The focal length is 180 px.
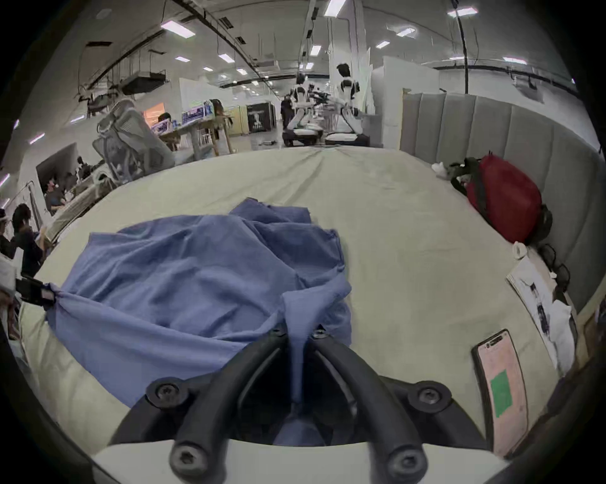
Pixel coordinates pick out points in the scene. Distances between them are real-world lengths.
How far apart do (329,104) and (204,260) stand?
3194 millimetres

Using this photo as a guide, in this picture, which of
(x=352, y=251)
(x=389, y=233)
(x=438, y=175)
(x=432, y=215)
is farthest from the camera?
(x=438, y=175)

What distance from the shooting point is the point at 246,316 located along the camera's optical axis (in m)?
0.149

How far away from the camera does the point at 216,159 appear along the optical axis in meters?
0.768

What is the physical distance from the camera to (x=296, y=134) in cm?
310.8

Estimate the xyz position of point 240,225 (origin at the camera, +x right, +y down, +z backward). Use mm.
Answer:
(-76, -20, -209)

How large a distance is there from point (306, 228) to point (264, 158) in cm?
58.8

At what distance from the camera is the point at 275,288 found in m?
0.161

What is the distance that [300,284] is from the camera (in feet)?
0.543

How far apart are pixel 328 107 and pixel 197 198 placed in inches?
128.40

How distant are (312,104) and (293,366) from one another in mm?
3747

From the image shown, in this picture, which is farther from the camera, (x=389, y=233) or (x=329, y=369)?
(x=389, y=233)

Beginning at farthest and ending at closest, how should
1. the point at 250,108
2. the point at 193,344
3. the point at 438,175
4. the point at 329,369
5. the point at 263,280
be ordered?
the point at 250,108 → the point at 438,175 → the point at 263,280 → the point at 193,344 → the point at 329,369

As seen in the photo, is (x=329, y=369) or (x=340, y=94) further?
(x=340, y=94)

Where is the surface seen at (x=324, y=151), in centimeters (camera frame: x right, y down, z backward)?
(9.6, -40.2, -73.0)

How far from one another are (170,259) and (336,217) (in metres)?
0.274

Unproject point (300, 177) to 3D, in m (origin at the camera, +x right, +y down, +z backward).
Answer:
(-0.005, -0.173, -0.457)

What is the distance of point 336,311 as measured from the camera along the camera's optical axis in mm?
145

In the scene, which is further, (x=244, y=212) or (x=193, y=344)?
(x=244, y=212)

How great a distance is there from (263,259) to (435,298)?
0.202 metres

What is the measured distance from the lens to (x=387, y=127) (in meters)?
2.290

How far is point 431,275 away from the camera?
7.62 inches

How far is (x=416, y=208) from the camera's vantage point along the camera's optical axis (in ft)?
1.068
